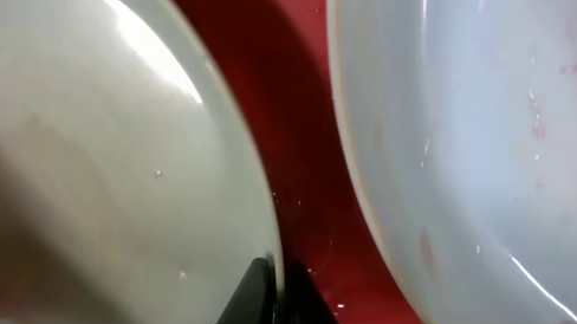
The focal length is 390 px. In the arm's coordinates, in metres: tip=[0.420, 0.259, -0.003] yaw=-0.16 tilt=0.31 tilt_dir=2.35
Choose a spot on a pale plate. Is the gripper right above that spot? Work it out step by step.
Pale plate: at (496, 15)
Going straight down, the gripper lands at: (277, 275)
Offset right in the image: about 0.041 m
Offset up in the image: about 0.061 m
Image right, in the arm's axes = (cos(yaw), sin(yaw)) = (cos(-0.16), sin(-0.16)) = (0.987, -0.159)
Image up, in the arm's axes = (-sin(yaw), cos(yaw)) = (0.159, 0.987)
Move = offset right * image right + offset up * image up = 0.041 * (0.987, -0.159) + 0.061 * (0.159, 0.987) = (0.050, 0.054) m
New position = tip + move = (0.420, 0.259) + (0.050, 0.054) = (0.470, 0.313) m
Distance to move = sqrt(0.050^2 + 0.054^2) = 0.074 m
Lined up (within 0.02 m)? 0.074 >= 0.02, so no
